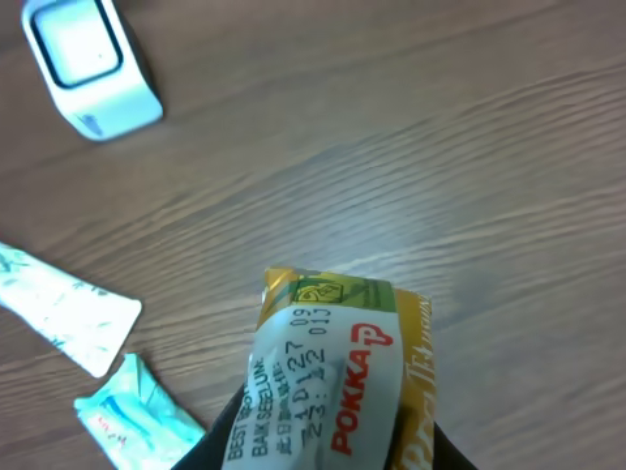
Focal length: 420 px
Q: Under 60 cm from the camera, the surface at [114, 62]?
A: yes
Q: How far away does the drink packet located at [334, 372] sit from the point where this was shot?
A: Roughly 6.7 cm from the viewpoint.
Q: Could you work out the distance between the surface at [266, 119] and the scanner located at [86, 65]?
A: Roughly 17.9 cm in a straight line.
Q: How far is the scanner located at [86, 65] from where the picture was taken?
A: About 41.1 cm from the camera.
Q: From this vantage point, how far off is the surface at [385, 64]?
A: Its depth is about 45.1 cm.
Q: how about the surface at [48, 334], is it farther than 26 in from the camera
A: no
